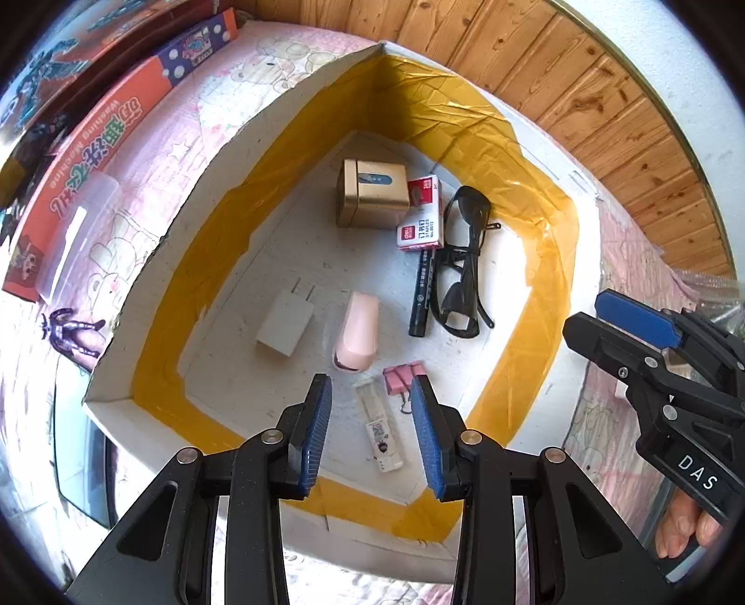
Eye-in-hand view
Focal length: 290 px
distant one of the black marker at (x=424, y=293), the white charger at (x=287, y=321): black marker
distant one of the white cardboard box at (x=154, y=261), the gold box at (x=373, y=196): gold box
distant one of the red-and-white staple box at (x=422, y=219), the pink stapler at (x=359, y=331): red-and-white staple box
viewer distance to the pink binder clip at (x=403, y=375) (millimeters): 225
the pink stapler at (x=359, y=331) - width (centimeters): 2.5
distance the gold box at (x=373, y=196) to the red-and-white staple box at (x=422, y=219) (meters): 0.052
